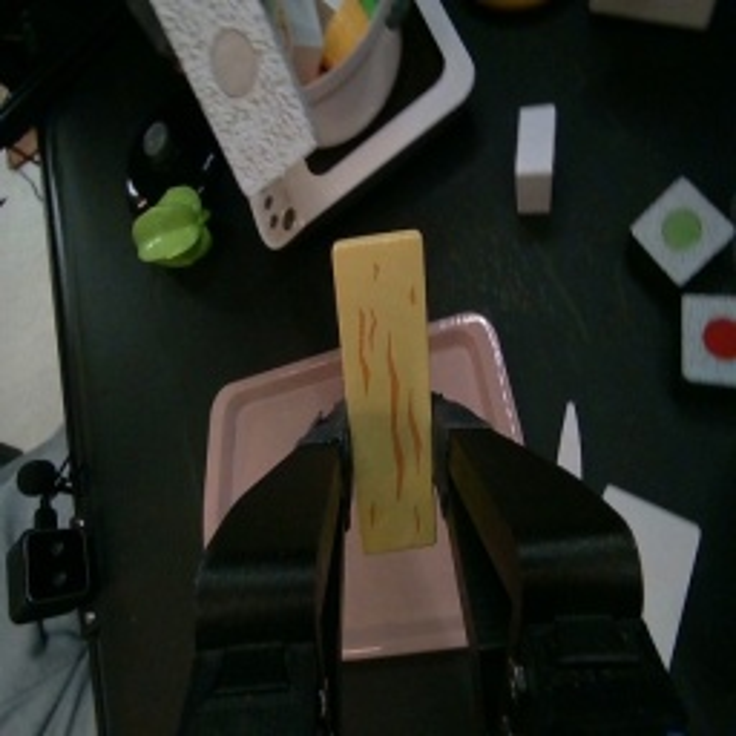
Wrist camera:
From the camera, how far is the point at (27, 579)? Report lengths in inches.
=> approximately 12.2 inches
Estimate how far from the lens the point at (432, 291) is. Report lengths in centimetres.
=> approximately 27.9 centimetres
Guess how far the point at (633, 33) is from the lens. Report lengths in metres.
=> approximately 0.267 metres
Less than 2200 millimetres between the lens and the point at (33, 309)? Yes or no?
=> yes
